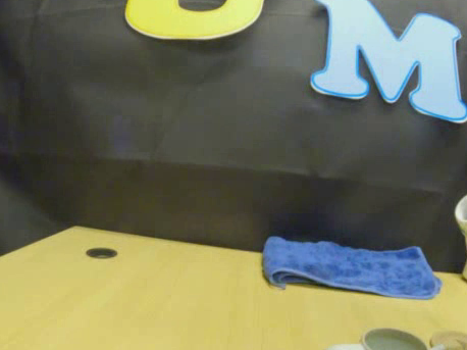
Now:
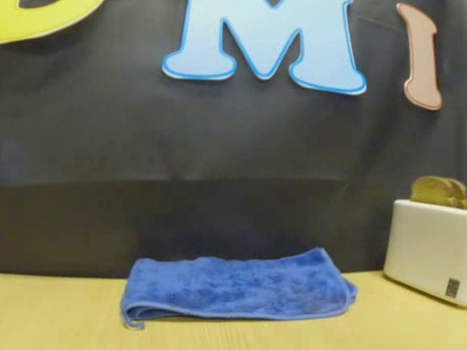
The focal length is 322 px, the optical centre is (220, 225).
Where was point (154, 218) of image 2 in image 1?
[292, 205]
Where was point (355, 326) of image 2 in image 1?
[441, 310]
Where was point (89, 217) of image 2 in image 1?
[238, 198]
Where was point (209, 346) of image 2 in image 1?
[337, 310]
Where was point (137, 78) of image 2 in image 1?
[286, 87]
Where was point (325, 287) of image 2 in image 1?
[420, 276]
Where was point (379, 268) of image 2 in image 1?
[459, 271]
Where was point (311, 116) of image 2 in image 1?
[423, 137]
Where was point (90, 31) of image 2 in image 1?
[245, 39]
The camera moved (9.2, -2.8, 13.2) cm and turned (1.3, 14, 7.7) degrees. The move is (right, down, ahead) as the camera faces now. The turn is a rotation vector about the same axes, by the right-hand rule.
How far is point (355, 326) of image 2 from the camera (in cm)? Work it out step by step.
Same point in image 1: (441, 310)
Lens distortion: too large to triangulate
Depth ~ 40.4 cm
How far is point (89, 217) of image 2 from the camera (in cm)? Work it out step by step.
Same point in image 1: (238, 198)
Lens distortion: too large to triangulate
Depth ~ 52.1 cm
